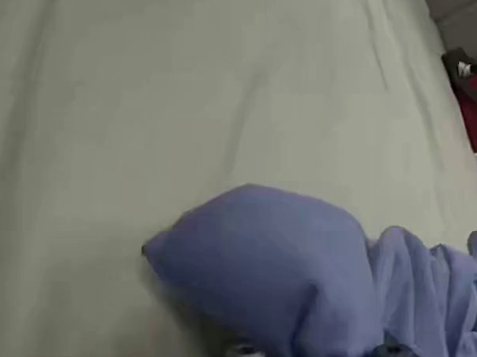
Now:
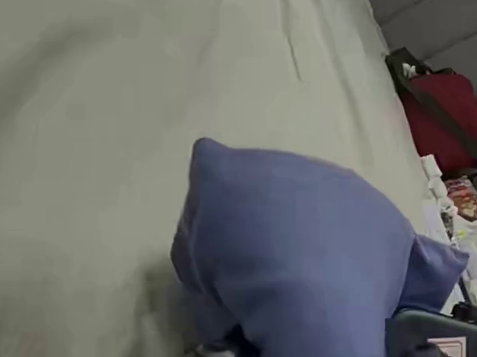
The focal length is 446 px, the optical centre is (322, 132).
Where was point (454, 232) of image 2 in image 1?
out of view
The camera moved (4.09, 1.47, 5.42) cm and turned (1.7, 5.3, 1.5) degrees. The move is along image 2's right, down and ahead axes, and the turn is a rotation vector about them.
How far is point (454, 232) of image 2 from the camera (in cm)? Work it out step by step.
Same point in image 1: out of view, so can't triangulate
Depth ≈ 77.9 cm
